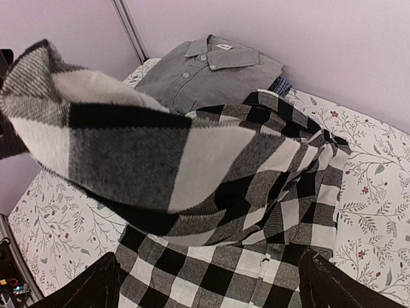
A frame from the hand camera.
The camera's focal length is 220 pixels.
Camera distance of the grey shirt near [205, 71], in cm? 39.7 cm
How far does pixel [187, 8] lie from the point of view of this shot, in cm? 46.7 cm
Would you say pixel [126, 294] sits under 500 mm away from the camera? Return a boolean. True
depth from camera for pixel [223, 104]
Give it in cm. 35.4 cm
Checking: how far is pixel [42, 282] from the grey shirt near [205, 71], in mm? 559 mm
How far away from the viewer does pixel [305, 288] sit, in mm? 81 mm
